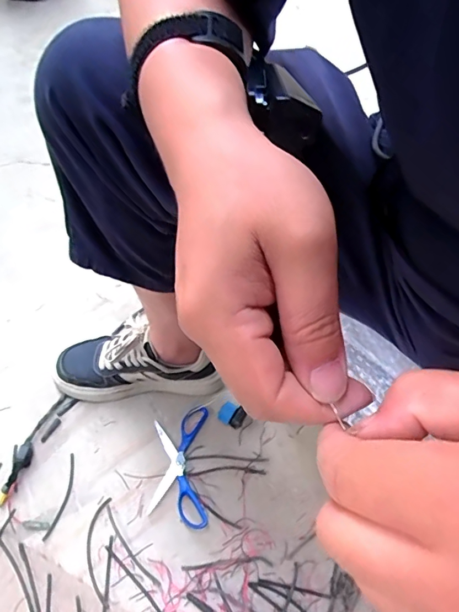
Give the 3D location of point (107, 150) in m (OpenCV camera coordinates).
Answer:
(-0.094, -0.121, 0.343)

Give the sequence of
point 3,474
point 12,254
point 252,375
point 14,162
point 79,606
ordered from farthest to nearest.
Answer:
point 14,162 → point 12,254 → point 3,474 → point 79,606 → point 252,375

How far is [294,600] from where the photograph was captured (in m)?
0.56

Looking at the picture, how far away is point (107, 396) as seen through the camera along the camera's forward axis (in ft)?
2.29

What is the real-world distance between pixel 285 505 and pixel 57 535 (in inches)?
12.34

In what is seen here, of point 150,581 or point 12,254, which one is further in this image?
point 12,254

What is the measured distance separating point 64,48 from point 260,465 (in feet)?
1.83

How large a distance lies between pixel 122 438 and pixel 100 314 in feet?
0.79

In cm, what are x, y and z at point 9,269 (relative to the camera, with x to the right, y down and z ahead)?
(-43.3, -7.2, 86.8)

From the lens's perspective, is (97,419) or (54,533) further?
(97,419)

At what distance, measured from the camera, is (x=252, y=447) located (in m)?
0.67

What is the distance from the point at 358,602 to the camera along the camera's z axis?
0.56 metres

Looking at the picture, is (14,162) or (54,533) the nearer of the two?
(54,533)

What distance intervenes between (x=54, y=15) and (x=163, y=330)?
1577 millimetres

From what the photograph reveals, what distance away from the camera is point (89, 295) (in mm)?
818

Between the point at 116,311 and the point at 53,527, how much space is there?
1.175ft

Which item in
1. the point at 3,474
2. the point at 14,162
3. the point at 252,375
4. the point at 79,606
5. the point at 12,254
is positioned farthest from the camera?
the point at 14,162

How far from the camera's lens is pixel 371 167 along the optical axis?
379mm

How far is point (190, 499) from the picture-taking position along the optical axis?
0.61 meters

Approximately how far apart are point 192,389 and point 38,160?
0.73 meters

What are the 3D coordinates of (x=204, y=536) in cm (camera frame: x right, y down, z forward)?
(-3.4, 31.1, 59.6)

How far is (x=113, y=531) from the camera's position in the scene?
1.964 feet

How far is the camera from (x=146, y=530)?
600mm
